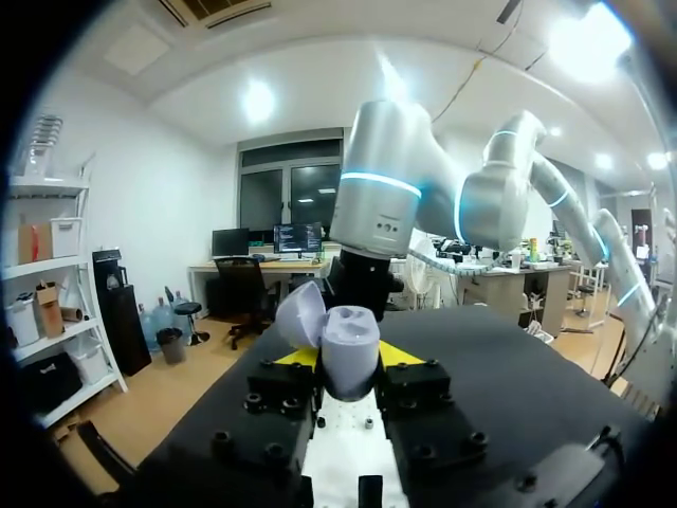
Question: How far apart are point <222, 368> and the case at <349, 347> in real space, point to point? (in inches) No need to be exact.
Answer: They're about 73 inches apart.

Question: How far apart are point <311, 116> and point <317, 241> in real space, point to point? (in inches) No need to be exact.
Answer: They're about 62 inches apart.

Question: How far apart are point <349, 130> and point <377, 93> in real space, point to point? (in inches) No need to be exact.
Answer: They're about 36 inches apart.

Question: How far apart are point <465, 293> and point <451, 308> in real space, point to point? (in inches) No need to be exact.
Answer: They're about 47 inches apart.

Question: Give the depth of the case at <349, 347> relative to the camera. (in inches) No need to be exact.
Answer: About 3 inches from the camera.

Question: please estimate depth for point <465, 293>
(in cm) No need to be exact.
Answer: Approximately 166 centimeters.

